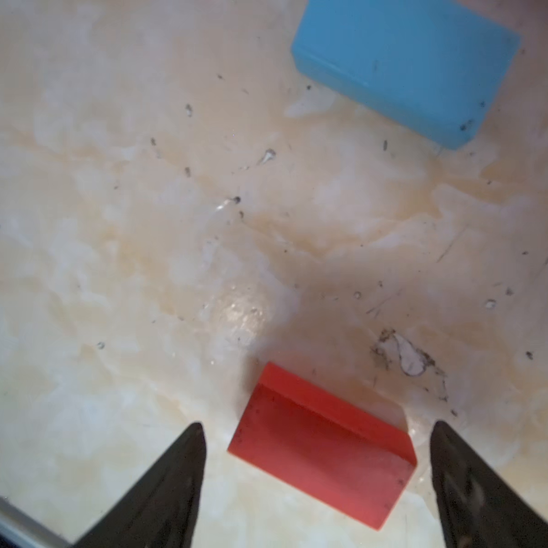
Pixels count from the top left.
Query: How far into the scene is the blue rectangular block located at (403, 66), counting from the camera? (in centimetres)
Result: The blue rectangular block located at (403, 66) sits about 8.5 cm away.
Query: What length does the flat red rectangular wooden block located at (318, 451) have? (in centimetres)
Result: 6.0 cm end to end.
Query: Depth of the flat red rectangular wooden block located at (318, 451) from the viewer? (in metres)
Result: 0.106 m from the camera.
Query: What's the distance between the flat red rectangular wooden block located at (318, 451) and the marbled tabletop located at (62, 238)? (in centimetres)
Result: Around 12.1 cm, point to point.
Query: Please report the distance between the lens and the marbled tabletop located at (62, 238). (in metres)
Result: About 0.118 m.
